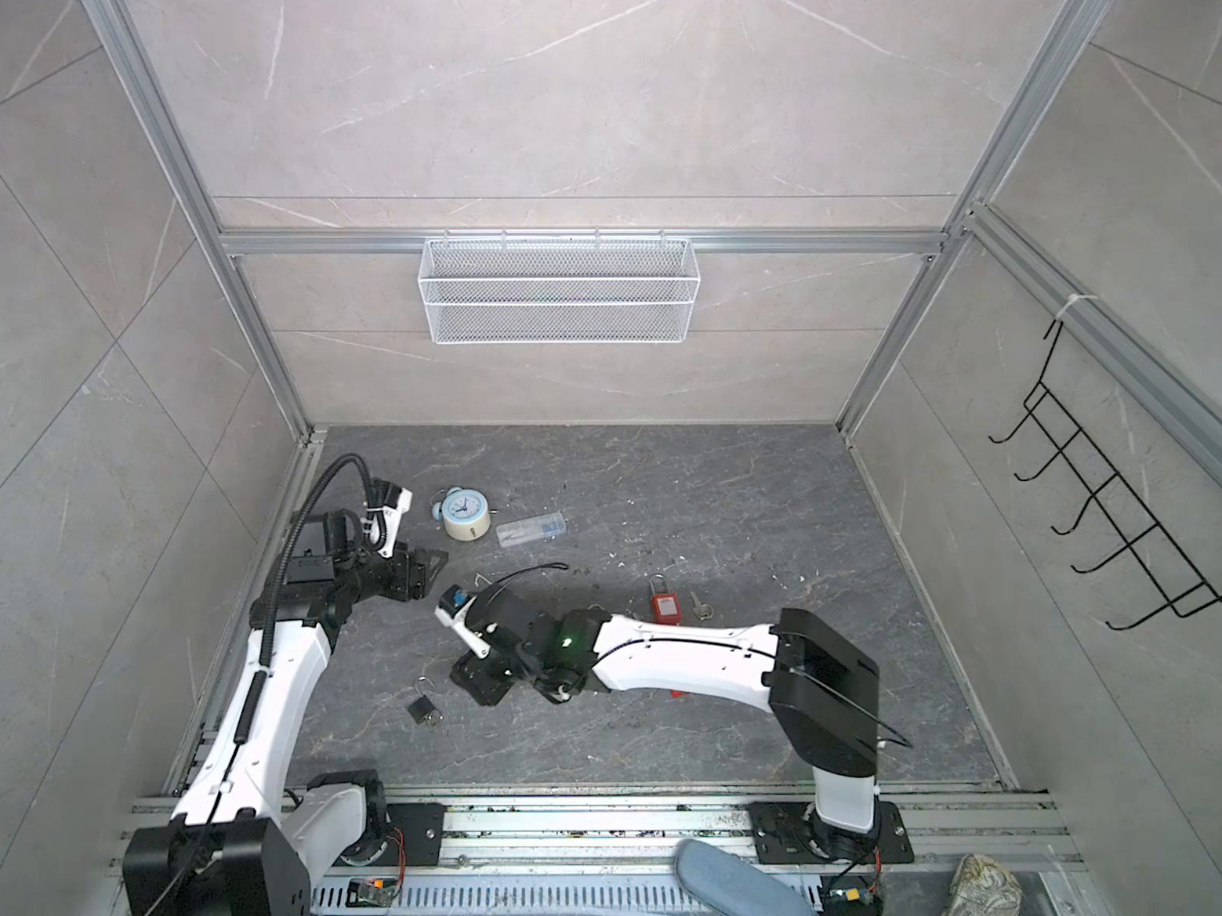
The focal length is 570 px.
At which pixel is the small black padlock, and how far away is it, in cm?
(422, 708), 85.9 cm
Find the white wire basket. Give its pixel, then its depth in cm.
(469, 303), 101.2 cm
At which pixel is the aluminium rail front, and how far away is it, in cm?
(505, 826), 107.9 cm
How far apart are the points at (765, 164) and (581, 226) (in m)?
0.288
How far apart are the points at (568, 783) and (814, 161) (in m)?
0.985
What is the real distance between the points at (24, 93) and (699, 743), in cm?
113.4
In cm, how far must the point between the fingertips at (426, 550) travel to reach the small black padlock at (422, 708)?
24.7
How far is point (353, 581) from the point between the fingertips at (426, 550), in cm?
16.5
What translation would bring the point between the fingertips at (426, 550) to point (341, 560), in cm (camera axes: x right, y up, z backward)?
-6.3, 1.0, 16.2
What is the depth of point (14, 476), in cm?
59.8
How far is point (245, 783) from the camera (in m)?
0.419
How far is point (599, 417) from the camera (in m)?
1.265
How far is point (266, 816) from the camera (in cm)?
41.1
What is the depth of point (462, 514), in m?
1.036
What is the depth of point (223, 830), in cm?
39.7
